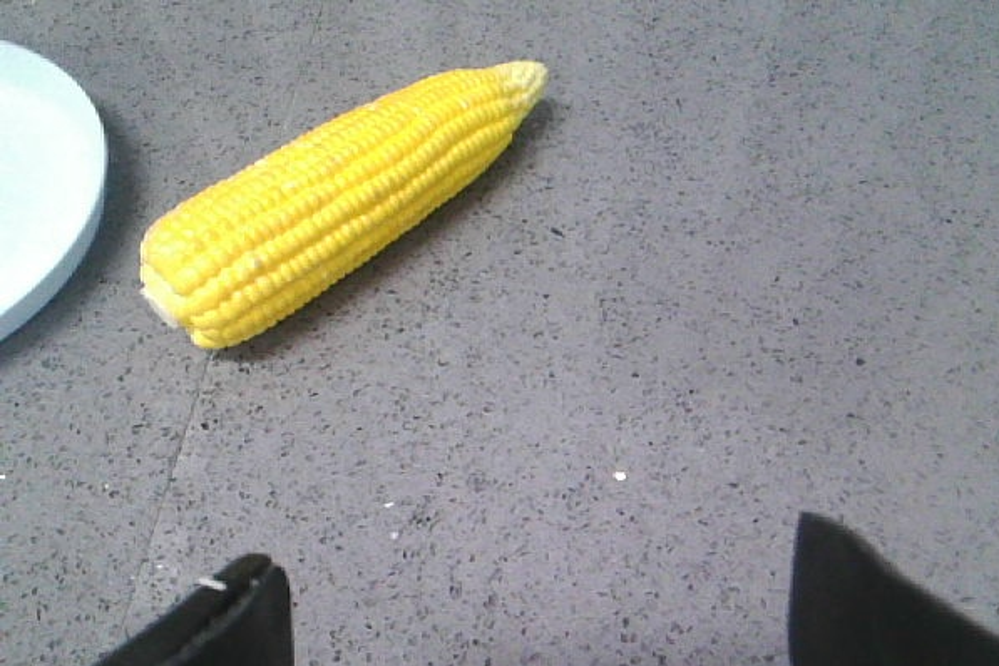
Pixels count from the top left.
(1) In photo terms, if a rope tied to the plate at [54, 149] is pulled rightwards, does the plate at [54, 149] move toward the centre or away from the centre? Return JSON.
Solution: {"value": "toward the centre"}
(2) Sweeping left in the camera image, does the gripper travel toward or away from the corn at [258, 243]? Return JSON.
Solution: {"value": "toward"}
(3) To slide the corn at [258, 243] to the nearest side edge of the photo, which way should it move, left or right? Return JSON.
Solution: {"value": "left"}
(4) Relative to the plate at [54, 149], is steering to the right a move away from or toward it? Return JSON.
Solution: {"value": "away from"}
